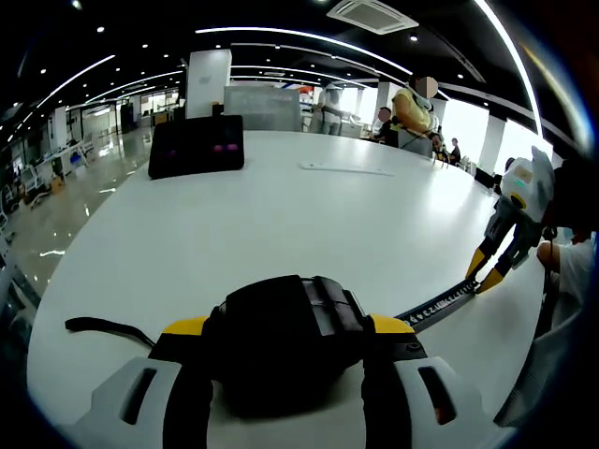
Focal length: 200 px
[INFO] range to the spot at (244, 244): 8.8in
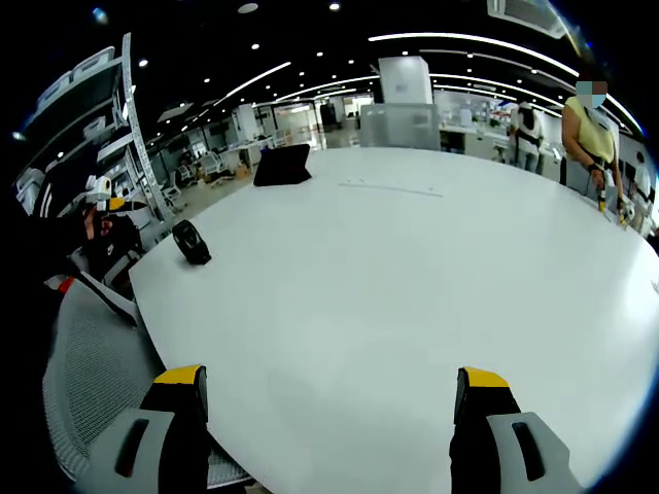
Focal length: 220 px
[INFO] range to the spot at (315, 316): 9.7in
